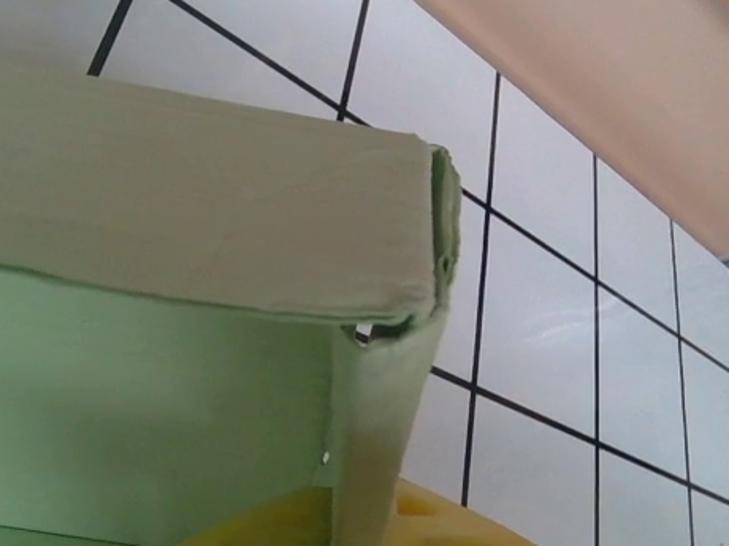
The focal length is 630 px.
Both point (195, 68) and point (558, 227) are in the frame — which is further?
point (558, 227)

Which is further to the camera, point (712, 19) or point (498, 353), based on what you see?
point (712, 19)

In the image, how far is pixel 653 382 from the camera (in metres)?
0.403

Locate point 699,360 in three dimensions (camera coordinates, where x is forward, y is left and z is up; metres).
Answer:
(0.455, -0.238, -0.062)

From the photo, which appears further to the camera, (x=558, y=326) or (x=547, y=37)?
(x=547, y=37)

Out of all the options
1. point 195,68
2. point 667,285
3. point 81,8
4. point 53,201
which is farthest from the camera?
point 667,285

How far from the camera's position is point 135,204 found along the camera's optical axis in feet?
0.205

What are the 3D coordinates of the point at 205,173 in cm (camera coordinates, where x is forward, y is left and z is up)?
(6.9, 1.8, 1.1)

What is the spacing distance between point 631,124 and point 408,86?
0.200 meters

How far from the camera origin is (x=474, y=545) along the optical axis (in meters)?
0.071

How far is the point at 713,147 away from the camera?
0.454m

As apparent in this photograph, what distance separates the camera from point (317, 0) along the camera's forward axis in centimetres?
29.6

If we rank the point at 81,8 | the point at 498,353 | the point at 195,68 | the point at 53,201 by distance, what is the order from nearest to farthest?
the point at 53,201, the point at 81,8, the point at 195,68, the point at 498,353

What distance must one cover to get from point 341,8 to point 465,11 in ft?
0.332

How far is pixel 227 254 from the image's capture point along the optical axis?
59mm

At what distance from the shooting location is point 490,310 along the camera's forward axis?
0.317 meters

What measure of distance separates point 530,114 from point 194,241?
36.6 centimetres

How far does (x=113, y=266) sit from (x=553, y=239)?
0.345m

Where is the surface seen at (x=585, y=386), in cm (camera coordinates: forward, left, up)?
(35.2, -12.2, -6.3)

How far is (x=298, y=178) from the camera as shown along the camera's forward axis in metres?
0.071

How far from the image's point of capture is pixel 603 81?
41.5cm

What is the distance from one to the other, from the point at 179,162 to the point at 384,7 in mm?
289

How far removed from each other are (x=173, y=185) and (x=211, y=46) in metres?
0.204
